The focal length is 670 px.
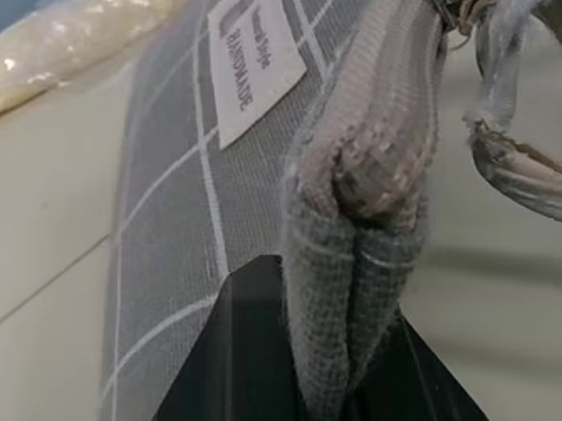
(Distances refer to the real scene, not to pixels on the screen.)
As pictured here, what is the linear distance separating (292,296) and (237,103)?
0.256ft

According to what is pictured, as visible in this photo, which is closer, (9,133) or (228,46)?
(228,46)

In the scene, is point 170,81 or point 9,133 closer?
point 170,81

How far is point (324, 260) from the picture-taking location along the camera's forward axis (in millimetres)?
61

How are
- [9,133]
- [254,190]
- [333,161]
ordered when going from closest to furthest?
[333,161] < [254,190] < [9,133]

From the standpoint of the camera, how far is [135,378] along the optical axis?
12.0 centimetres

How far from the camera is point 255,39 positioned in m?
0.141

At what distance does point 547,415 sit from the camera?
0.122 meters

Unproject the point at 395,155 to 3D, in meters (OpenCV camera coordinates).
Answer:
(0.010, -0.005, 0.060)

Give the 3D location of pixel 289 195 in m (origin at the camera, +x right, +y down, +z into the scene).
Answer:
(0.001, -0.001, 0.062)

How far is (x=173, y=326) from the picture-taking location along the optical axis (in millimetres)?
118

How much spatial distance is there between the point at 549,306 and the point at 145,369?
0.083 m

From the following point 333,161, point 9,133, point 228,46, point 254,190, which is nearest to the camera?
point 333,161

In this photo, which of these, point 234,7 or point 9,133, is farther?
point 9,133

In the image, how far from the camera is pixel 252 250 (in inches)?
4.43

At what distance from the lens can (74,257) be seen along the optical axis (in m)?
0.245

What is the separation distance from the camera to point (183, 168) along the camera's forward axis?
0.141 m

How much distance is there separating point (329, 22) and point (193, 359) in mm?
78

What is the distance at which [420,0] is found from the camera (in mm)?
83

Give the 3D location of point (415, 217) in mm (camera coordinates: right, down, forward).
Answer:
(12, 1, 62)

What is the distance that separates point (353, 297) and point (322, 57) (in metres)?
0.068

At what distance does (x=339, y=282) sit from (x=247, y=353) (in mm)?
12

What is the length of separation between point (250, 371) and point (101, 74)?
1.313ft
